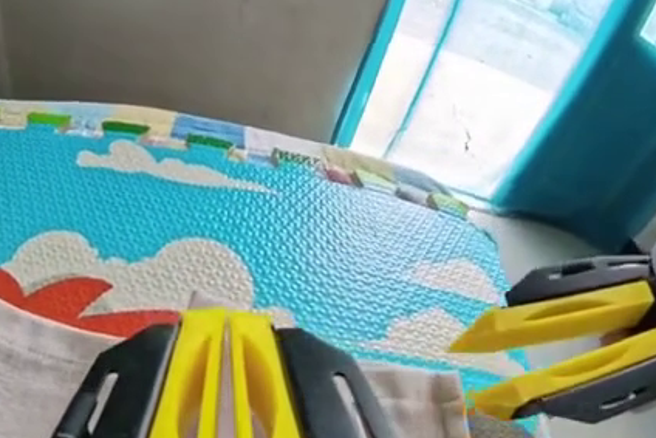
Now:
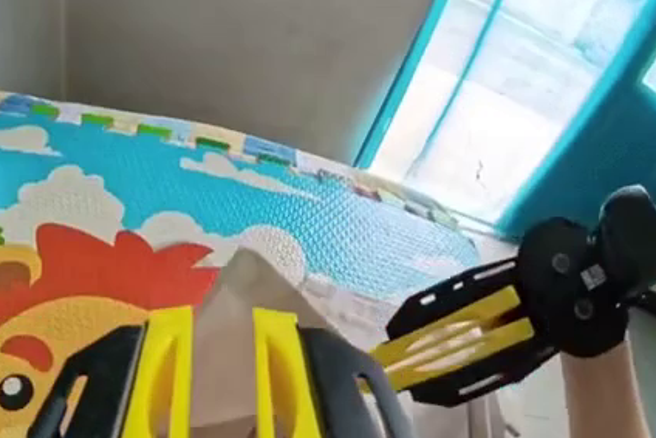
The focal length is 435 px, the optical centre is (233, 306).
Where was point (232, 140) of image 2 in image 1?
[156, 121]
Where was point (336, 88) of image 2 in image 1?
[304, 61]
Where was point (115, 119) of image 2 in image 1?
[1, 112]
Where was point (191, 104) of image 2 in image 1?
[138, 86]
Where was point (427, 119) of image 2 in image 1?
[408, 90]
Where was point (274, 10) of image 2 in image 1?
out of view
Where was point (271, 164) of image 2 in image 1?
[206, 149]
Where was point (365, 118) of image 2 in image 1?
[339, 91]
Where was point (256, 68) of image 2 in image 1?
[213, 45]
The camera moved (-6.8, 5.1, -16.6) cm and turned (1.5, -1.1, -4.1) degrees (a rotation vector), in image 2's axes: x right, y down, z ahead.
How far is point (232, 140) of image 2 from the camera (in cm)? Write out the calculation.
Same point in image 1: (156, 121)
Lens distortion: too large to triangulate
Depth ≈ 65.8 cm
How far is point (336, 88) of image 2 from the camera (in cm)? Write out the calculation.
Same point in image 1: (304, 61)
Lens distortion: too large to triangulate
Depth ≈ 162.2 cm
